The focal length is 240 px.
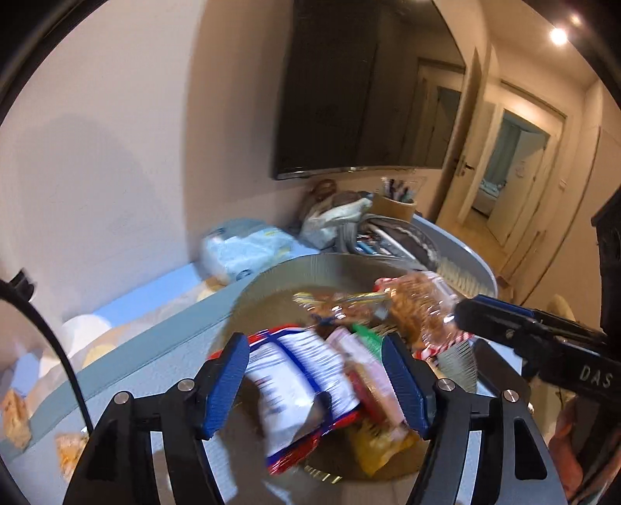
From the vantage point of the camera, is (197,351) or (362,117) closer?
(197,351)

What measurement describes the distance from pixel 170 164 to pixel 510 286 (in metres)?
2.918

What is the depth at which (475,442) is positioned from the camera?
19.6 cm

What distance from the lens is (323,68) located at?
8.75 inches

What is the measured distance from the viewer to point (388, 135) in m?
0.418

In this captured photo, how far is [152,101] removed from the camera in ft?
0.595

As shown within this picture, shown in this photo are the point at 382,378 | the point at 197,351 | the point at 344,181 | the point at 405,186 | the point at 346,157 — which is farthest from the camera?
the point at 344,181

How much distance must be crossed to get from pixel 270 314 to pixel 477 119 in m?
1.772

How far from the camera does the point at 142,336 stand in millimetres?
223

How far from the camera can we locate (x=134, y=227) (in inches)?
10.27

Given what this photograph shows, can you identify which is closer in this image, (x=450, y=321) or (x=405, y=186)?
(x=450, y=321)

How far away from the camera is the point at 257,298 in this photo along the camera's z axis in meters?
0.241

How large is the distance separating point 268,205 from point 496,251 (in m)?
3.244

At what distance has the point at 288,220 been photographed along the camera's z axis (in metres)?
0.513

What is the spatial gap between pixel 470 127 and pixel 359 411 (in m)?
1.788

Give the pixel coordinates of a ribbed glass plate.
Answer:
(272, 276)

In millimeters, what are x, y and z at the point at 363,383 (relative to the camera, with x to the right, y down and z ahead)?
(39, 81, 163)

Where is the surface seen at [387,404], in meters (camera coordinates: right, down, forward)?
(0.055, 0.094, 0.149)
